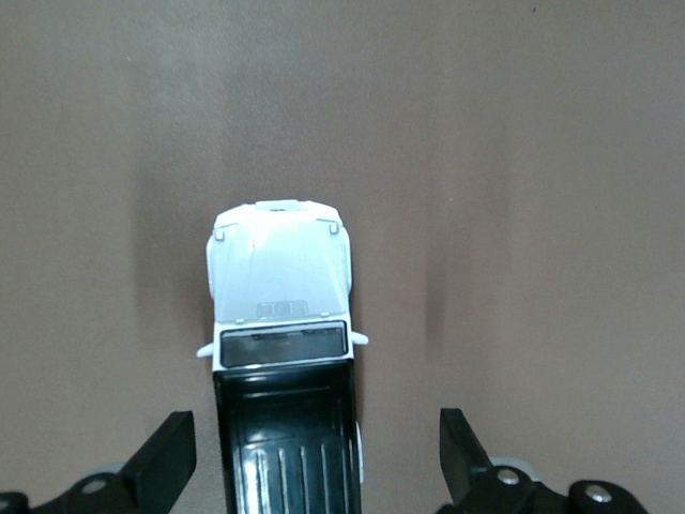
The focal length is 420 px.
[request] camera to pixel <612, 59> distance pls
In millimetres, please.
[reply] 180
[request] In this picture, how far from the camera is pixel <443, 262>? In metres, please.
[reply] 0.180
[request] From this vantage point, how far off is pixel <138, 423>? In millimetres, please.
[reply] 171
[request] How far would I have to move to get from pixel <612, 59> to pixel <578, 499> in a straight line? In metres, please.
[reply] 0.178
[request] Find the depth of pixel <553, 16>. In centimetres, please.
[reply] 17.5
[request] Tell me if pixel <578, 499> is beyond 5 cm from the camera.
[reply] Yes
